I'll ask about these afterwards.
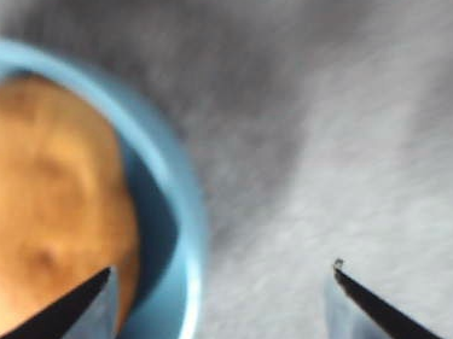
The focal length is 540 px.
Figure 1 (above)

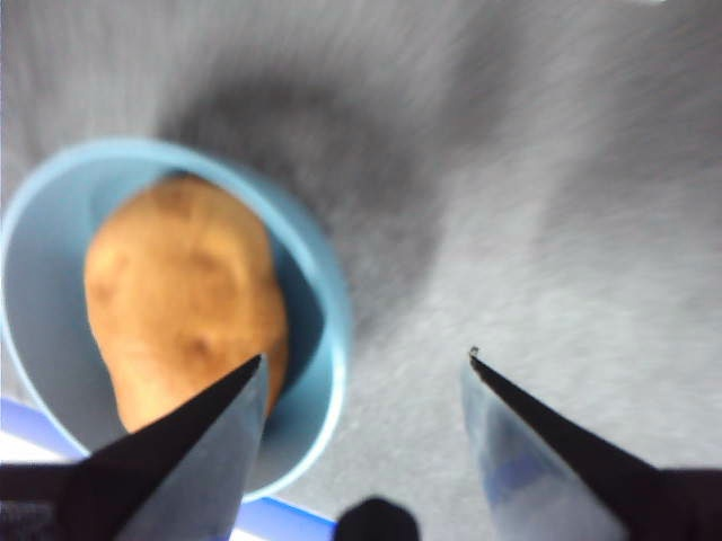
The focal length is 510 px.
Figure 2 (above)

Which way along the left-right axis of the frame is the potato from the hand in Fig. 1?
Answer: left
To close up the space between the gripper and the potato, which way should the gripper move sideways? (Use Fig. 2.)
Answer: left
